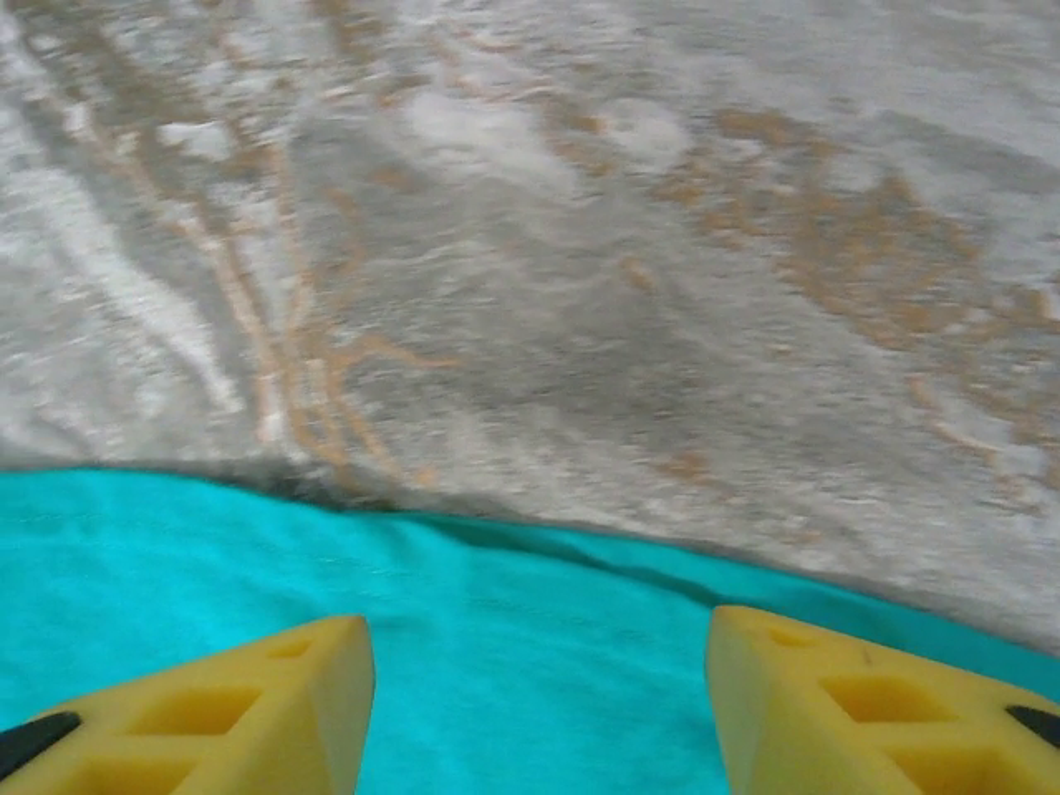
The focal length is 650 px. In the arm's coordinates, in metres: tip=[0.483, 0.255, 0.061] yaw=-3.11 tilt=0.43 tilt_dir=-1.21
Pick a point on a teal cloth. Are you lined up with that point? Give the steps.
Teal cloth: pixel (539, 650)
Spot straight below the gripper: (562, 573)
Error right in the image ≈ -0.006 m
Error up in the image ≈ -0.016 m
Image right, in the arm's axes = (cos(yaw), sin(yaw)) = (cos(-3.11), sin(-3.11)) = (-1.000, -0.032)
Image up, in the arm's axes = (-sin(yaw), cos(yaw)) = (0.032, -1.000)
Move = error right × image right + error up × image up = -0.006 × (-1.000, -0.032) + (-0.016) × (0.032, -1.000) = (0.005, 0.016) m
Target = tip + move = (0.483, 0.255) + (0.005, 0.016) = (0.488, 0.271) m
Length of the move = √(0.005² + 0.016²) = 0.017 m
Lined up (within 0.02 m)? 0.017 < 0.02, so yes
